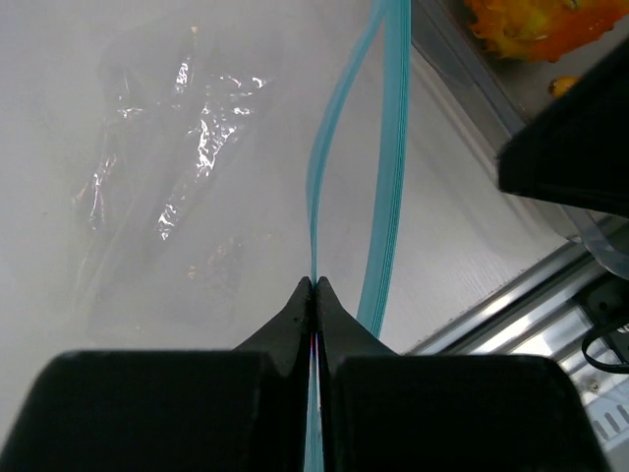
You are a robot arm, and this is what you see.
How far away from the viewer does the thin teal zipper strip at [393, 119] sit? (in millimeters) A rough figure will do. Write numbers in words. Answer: three hundred ten millimetres
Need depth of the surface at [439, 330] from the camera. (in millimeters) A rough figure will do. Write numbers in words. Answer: three hundred nine millimetres
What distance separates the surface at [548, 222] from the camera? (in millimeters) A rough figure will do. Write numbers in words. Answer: three hundred seven millimetres
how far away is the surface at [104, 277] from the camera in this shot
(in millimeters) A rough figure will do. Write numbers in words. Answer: three hundred fifteen millimetres
